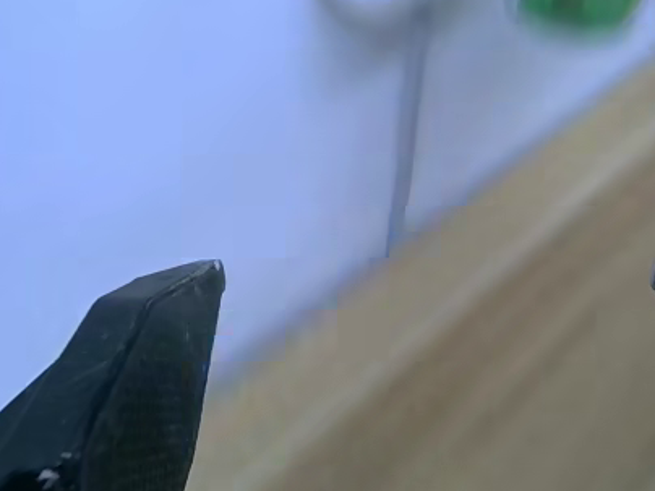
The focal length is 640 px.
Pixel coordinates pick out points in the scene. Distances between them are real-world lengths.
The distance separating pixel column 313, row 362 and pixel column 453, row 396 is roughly 79 mm.
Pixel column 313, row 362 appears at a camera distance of 356 mm.
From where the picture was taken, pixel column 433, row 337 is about 354 mm away.
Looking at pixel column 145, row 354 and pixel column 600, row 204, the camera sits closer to pixel column 145, row 354.
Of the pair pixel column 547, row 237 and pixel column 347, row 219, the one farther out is pixel column 547, row 237.
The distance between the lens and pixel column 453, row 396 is 331 mm.
